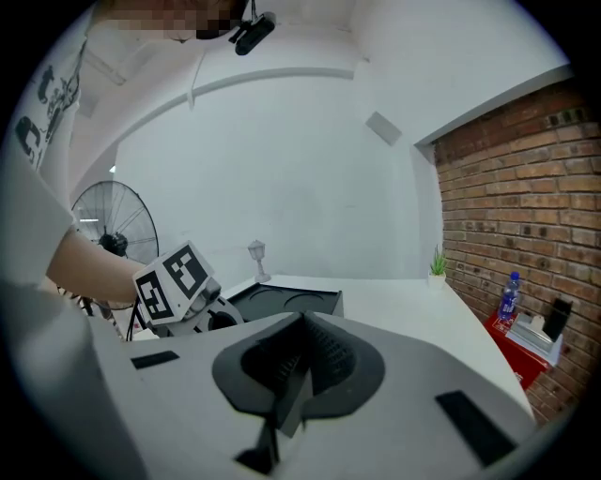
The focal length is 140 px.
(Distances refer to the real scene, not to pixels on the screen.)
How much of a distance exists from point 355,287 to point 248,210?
0.752m

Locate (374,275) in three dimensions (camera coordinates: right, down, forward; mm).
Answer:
(537, 275, 954)

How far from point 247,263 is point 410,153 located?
1331 millimetres

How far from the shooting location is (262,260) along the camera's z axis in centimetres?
89.5

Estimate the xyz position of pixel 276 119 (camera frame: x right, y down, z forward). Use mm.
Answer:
(-173, -836, 817)

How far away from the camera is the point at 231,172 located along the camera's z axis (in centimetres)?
84.0

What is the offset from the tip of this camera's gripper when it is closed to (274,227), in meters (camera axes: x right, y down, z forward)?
(-0.161, -0.120, 0.778)

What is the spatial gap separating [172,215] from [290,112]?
1.156 m

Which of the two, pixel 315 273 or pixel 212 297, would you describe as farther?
pixel 315 273

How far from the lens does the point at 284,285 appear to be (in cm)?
61.5

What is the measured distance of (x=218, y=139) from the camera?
809 millimetres

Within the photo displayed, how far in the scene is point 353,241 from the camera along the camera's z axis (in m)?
0.920

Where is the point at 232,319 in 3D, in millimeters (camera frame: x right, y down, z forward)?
(-118, 141, 210)

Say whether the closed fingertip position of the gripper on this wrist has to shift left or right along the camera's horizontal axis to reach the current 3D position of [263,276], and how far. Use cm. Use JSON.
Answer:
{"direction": "left", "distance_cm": 18.7}

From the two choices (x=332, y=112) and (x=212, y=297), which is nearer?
(x=212, y=297)

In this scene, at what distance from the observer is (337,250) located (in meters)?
0.918

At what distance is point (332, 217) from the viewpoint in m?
0.898

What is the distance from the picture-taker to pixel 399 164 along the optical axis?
82.6 cm

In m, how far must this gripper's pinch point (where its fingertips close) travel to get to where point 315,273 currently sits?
0.842

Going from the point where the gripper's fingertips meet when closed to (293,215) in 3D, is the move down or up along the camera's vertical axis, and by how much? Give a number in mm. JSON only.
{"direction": "up", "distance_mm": 197}

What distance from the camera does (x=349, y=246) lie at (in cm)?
92.1

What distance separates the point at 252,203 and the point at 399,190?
103.8 centimetres

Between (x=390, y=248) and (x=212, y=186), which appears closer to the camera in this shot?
(x=212, y=186)

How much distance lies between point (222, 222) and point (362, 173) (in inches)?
39.64

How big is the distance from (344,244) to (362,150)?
0.687m
